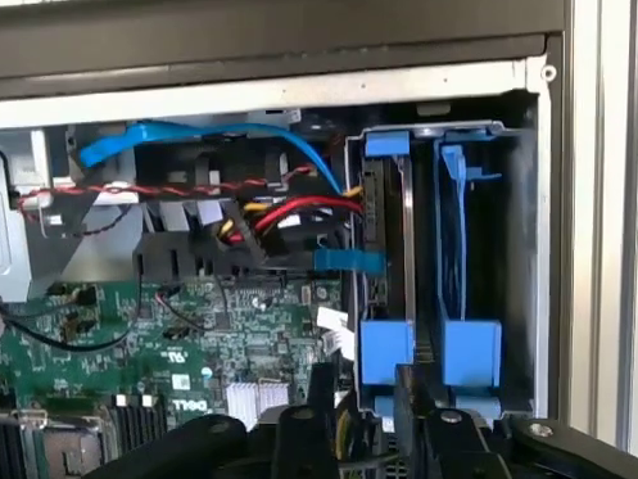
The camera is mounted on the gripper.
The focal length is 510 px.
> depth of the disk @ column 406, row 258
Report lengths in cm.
20.0 centimeters
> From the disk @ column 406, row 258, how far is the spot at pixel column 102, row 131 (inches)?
5.2 inches
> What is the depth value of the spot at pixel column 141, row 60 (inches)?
7.3 inches
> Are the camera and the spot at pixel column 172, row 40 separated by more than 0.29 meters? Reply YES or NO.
NO
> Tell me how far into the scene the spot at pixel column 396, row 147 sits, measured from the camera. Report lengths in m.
0.186 meters
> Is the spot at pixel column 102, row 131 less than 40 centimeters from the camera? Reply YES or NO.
YES
